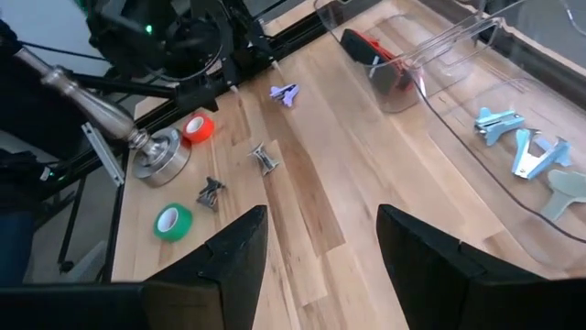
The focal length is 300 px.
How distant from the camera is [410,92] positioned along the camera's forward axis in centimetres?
42.2

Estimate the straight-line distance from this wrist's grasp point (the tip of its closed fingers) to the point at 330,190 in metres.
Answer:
0.323

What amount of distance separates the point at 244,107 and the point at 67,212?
253.7 cm

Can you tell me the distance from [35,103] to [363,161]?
3012 millimetres

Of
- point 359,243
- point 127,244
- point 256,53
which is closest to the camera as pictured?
point 359,243

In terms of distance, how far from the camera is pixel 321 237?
395 mm

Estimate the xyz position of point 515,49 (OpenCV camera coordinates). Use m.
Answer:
(0.310, -0.165, 0.414)

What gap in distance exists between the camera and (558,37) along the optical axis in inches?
15.27

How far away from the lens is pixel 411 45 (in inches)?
20.51

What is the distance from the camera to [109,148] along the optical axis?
0.674 meters

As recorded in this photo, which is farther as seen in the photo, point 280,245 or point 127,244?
point 127,244

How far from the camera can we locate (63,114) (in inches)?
100.23

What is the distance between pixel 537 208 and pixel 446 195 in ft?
0.291

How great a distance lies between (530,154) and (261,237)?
0.362m

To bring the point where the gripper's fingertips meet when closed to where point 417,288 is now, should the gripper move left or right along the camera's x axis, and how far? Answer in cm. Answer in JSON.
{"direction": "right", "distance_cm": 2.1}

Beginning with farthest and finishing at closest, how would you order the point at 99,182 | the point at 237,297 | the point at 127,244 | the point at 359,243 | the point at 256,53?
the point at 99,182 → the point at 256,53 → the point at 127,244 → the point at 359,243 → the point at 237,297

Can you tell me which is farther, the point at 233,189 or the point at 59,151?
the point at 59,151

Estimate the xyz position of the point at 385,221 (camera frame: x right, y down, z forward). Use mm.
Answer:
(29, 18, 96)

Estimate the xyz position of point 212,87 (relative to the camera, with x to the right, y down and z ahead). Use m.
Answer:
(-0.196, -0.181, 0.683)

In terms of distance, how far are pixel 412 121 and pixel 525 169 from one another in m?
0.155

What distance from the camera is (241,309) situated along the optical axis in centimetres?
7.3

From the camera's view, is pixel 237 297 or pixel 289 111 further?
pixel 289 111

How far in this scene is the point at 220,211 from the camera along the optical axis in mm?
496

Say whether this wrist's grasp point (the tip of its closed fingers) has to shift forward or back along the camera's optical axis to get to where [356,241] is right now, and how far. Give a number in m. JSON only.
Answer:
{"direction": "forward", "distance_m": 0.263}

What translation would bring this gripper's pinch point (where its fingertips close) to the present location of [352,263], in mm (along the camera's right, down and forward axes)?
(57, 101, 250)

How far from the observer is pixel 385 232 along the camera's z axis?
3.79 inches

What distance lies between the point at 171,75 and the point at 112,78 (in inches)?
11.07
